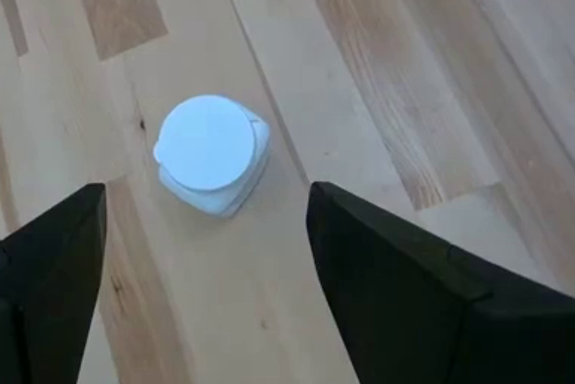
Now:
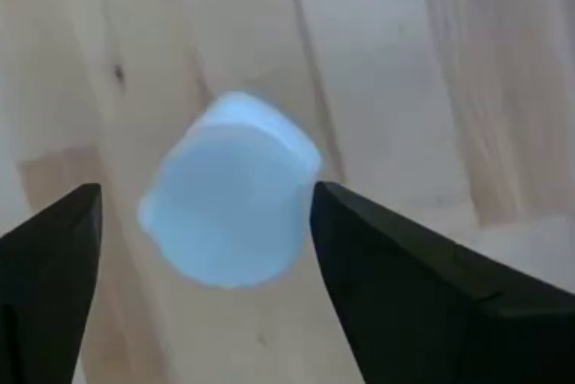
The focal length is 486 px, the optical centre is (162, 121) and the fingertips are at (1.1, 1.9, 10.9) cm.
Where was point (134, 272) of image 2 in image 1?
[157, 276]
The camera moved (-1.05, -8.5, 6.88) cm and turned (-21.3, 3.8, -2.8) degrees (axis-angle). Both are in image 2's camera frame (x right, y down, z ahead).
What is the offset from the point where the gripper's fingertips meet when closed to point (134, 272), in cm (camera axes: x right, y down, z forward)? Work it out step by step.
Match in image 1: (157, 276)
Lens distortion: small
Corrected for the turn = (157, 276) rotated by (21.3, -3.8, 2.8) degrees = (122, 89)
Disparity in y = 89 - 272 = -183 px
Pixels from centre = 89 - 121 = -32 px
Depth = (focal length × move down - pixels from centre × move ahead) / disparity = (486 × (-8.5) - (-32) × 6.88) / (-183) = (-4131 - (-220.16)) / (-183) = -3910.84 / (-183) = 21.4 cm
Right of the camera = (x - centre x) × depth / focal length = (134 - 162) × 21.4 / 486 = -1.2 cm
Down from the camera = (y - centre y) × depth / focal length = (272 - 121) × 21.4 / 486 = 6.6 cm
Offset = (right, down, depth) - fingertips = (-1.2, 6.6, 21.4) - (1.1, 1.9, 10.9) = (-2.3, 4.7, 10.5) cm
Would closing now pinch that exact spot? no
